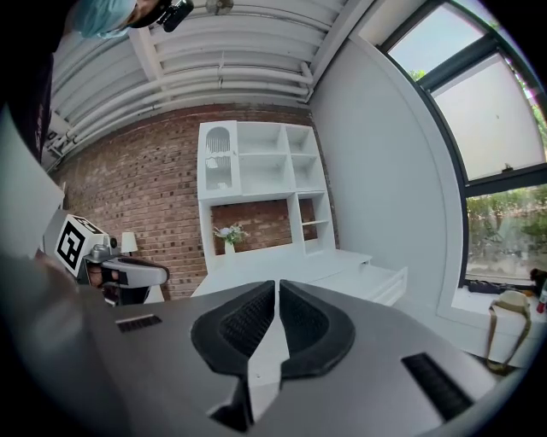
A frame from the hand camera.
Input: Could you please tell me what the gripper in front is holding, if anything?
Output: It doesn't appear to be holding anything.
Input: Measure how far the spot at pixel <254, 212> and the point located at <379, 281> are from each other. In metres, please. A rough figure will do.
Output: About 1.12 m.
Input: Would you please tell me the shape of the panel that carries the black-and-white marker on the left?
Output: Roughly square.
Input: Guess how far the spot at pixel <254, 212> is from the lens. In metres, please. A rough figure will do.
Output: About 1.24 m.
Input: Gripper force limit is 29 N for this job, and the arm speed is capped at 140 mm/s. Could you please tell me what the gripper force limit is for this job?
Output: 29 N.
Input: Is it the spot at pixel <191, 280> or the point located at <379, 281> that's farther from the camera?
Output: The spot at pixel <191, 280>.
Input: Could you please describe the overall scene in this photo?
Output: The view looks past a gripper into a room with a brick wall, a white ceiling with exposed pipes, and a large dark-framed window on the right. A white desk with a shelving unit stands ahead, with flowers in a vase on it. On the left there is a second gripper-like device with a black-and-white marker, and part of a person wearing a face mask is visible at the top.
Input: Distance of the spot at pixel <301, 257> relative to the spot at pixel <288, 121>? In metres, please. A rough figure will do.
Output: About 1.64 m.
